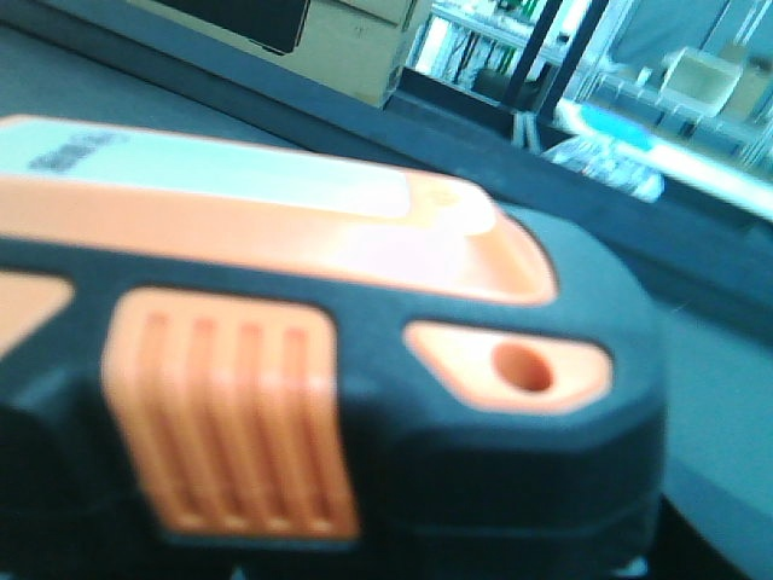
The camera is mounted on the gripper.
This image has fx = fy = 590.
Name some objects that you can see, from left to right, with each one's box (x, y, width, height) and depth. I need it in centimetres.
orange and black case: [0, 117, 664, 463], 5.6 cm
cardboard box: [127, 0, 305, 106], 71.2 cm

